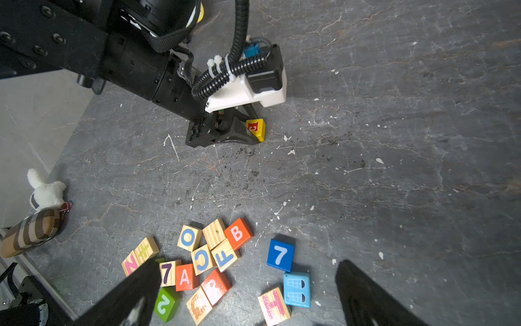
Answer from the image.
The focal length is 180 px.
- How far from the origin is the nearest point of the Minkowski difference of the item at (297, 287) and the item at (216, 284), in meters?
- 0.074 m
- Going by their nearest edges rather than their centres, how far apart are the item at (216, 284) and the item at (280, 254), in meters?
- 0.060 m
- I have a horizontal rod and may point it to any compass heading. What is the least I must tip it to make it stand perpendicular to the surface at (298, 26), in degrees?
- 90°
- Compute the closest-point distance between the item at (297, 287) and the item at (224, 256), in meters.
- 0.061 m
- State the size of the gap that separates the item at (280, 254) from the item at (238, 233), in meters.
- 0.028 m
